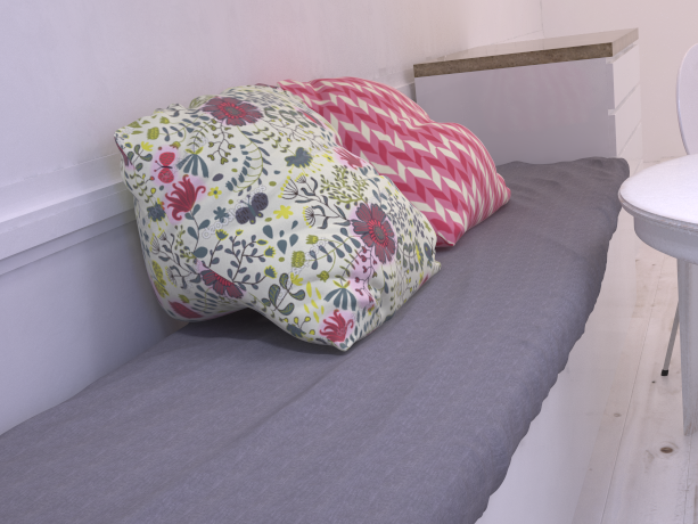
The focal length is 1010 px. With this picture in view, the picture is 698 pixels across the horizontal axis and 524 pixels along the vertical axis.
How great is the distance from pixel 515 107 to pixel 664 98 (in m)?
3.03

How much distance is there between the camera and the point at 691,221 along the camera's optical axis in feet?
5.47

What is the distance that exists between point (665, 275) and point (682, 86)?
1.23m

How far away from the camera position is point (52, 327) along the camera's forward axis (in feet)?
5.46

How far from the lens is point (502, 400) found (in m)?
1.41

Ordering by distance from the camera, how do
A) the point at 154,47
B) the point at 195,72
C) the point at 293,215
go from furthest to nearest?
the point at 195,72 > the point at 154,47 > the point at 293,215

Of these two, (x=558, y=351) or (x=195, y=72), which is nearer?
(x=558, y=351)

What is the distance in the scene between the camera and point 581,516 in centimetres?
205

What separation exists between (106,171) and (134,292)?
243 millimetres

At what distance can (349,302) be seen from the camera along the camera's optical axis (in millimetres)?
1661

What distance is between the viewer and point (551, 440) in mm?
1822

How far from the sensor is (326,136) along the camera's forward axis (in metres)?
1.92

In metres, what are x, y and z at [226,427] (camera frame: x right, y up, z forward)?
(-0.17, -0.23, 1.39)

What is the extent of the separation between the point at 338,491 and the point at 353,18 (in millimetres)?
2203

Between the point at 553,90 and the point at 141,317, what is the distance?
6.42ft

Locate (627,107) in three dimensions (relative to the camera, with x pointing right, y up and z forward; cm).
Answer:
(101, 56, 380)

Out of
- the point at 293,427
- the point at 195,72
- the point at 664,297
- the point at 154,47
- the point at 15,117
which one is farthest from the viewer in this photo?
the point at 664,297

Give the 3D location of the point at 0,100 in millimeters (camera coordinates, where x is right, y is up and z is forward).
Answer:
(-548, 254, 1556)

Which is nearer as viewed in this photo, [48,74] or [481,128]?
[48,74]

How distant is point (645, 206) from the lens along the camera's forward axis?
182cm

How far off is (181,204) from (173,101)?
0.44m

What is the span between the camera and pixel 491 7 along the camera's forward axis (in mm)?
4968
